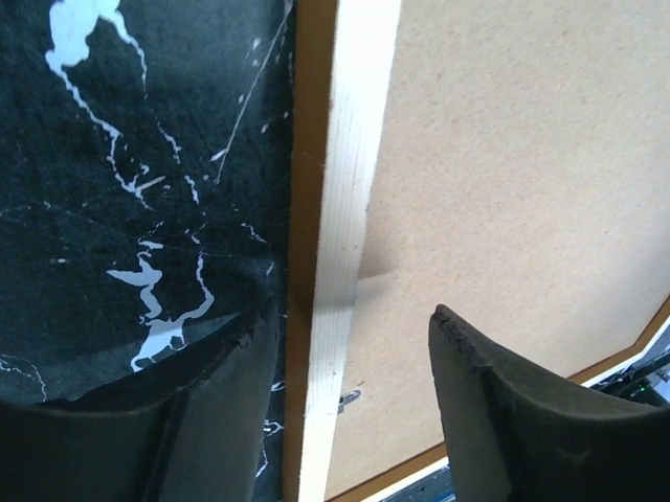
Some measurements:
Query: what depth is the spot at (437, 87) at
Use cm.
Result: Estimated at 12.1 centimetres.
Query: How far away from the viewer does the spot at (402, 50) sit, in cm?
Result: About 10.9 centimetres.
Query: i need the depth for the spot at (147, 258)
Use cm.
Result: That's 12.5 centimetres.
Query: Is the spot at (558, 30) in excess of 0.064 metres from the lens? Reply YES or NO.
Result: YES.
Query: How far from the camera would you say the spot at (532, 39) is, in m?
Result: 0.125 metres, roughly.
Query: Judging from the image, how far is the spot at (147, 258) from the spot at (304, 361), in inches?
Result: 2.5 inches or so.
